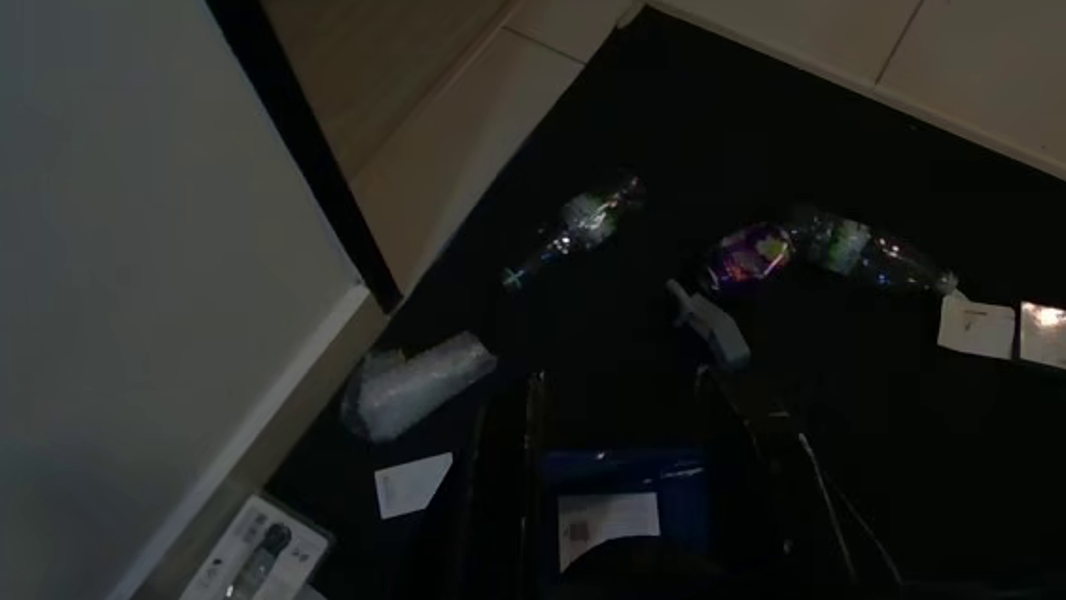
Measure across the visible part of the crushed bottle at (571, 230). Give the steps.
Real size ≈ 19.6 cm
Opposite edges: (502, 277), (641, 185)
Size in the image = √((641 - 502)² + (277 - 185)²) = 167 px
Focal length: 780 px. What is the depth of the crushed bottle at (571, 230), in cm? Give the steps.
Distance from the camera = focal length × real size / size in the image = 780 × 19.6 / 167 = 91.5 cm
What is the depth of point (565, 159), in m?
0.98
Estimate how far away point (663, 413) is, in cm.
82.6
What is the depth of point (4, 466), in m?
0.51
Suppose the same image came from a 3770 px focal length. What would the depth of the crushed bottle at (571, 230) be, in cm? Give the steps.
Distance from the camera = focal length × real size / size in the image = 3770 × 19.6 / 167 = 442.5 cm
